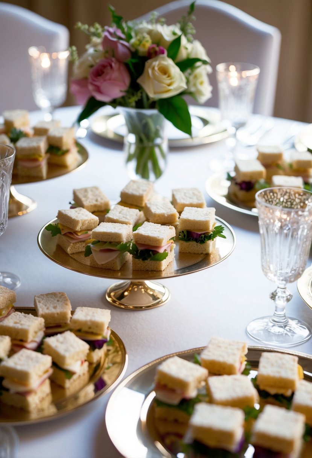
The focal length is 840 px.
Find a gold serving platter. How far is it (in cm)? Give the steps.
Pixel: (137, 278)
Opposite edges: (47, 256), (231, 252)
Size in the image = √((231 − 47)² + (256 − 252)²) = 184 px
True size ≈ 25.1 cm
Depth = focal length × true size ÷ size in the image = 840 × 25.1 ÷ 184 = 114.6 cm
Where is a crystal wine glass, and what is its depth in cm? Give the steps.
Pixel: (234, 104)
Opposite edges: (225, 169), (240, 63)
Size in the image = √((240 − 225)² + (169 − 63)²) = 107 px
True size ≈ 19.4 cm
Depth = focal length × true size ÷ size in the image = 840 × 19.4 ÷ 107 = 152.3 cm
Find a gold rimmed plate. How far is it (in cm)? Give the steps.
Pixel: (176, 137)
Opposite edges: (91, 127), (225, 129)
Size in the image = √((225 − 91)² + (129 − 127)²) = 134 px
True size ≈ 26.7 cm
Depth = focal length × true size ÷ size in the image = 840 × 26.7 ÷ 134 = 167.4 cm
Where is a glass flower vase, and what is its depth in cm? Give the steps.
Pixel: (145, 144)
Opposite edges: (142, 110), (149, 180)
Size in the image = √((149 − 142)² + (180 − 110)²) = 70 px
True size ≈ 11.8 cm
Depth = focal length × true size ÷ size in the image = 840 × 11.8 ÷ 70 = 141.6 cm
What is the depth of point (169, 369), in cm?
94.3
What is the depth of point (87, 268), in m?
1.104
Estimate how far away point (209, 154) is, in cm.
158.1
